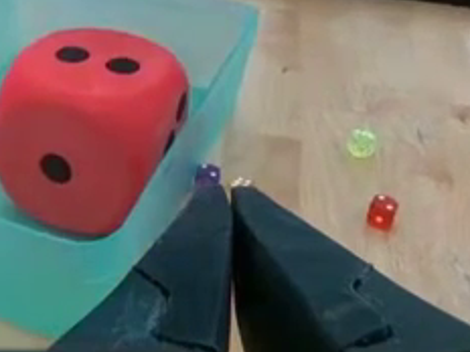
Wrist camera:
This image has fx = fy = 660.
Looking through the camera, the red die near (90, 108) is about 29.5 cm away.
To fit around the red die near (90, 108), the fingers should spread 8.0 cm.
